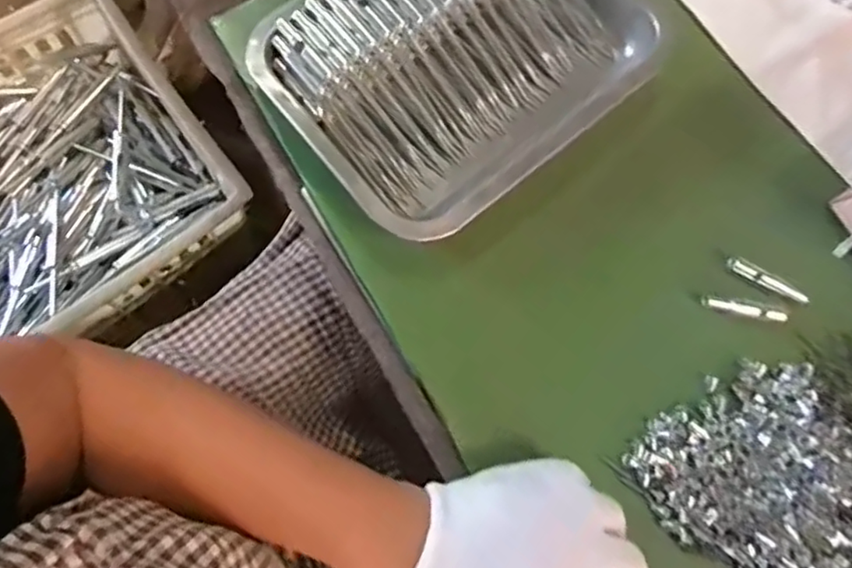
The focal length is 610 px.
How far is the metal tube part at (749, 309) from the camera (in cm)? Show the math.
Opposite edges: (700, 299), (788, 318)
Actual span ≈ 6.0 cm
Apparent span = √((788 - 700)² + (318 - 299)²) = 90 px
Distance from the camera = focal length · actual span / apparent span = 610 · 6.0 / 90 = 40.7 cm
